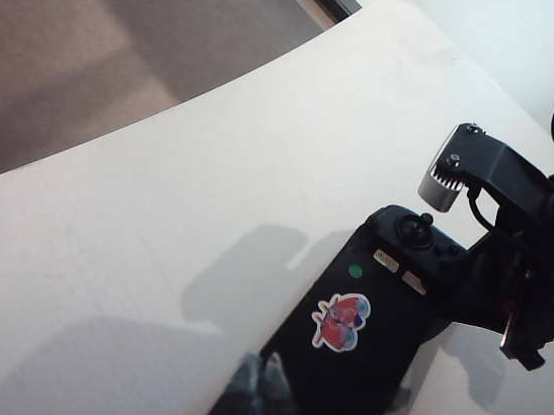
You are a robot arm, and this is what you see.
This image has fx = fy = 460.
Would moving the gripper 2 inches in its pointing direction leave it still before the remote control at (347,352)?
yes

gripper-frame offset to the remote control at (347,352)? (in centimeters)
right 3.5 centimeters / down 16.1 centimeters / forward 14.9 centimeters

